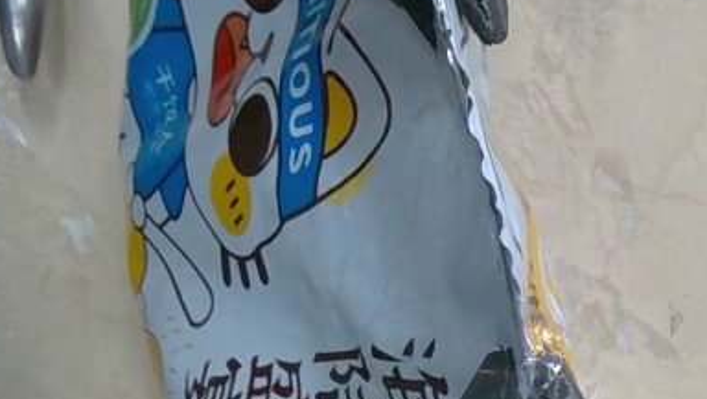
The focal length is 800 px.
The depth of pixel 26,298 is 39.7 centimetres.
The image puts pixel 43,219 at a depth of 40.7 centimetres.
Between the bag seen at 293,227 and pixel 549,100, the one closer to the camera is the bag seen at 293,227.
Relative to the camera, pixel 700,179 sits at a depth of 46.6 centimetres.
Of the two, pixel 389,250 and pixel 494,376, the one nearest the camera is pixel 494,376.
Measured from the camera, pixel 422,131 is 16.6 centimetres away.
